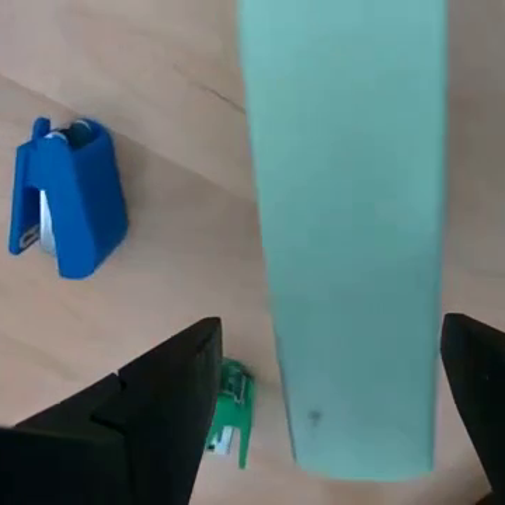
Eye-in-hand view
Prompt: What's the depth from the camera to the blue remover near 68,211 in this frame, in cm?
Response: 10.7 cm

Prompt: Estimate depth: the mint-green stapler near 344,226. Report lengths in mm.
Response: 65 mm

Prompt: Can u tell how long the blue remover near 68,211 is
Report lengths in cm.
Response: 3.8 cm

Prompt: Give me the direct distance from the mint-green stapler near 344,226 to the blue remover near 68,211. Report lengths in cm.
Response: 7.3 cm

